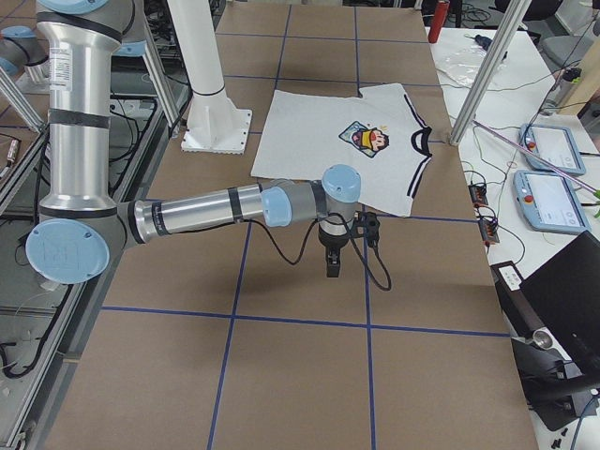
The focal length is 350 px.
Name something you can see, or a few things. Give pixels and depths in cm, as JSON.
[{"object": "aluminium frame post", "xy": [491, 67], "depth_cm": 114.1}, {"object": "clear plastic bag", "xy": [463, 65], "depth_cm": 196.9}, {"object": "orange grey usb hub", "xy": [478, 194], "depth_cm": 138.1}, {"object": "metal reacher grabber tool", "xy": [516, 144], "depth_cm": 155.9}, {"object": "red cylinder bottle", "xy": [440, 15], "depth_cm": 198.0}]
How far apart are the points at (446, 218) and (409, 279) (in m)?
0.29
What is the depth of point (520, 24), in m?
1.02
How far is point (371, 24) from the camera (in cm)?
204.3
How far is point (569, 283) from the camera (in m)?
0.84
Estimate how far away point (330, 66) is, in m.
1.78
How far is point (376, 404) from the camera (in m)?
0.89
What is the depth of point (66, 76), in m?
0.53
